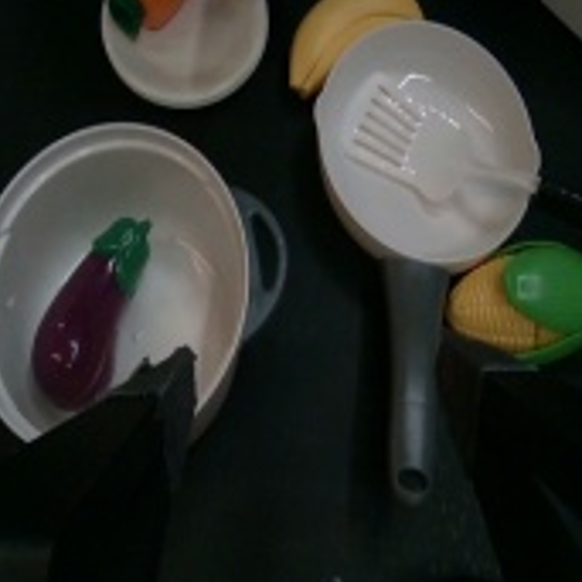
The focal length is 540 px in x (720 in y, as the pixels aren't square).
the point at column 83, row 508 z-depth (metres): 0.079
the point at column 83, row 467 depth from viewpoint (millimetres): 86
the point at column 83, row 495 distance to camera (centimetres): 8.0
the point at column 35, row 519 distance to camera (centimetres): 7.4
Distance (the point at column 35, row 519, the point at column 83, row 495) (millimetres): 7
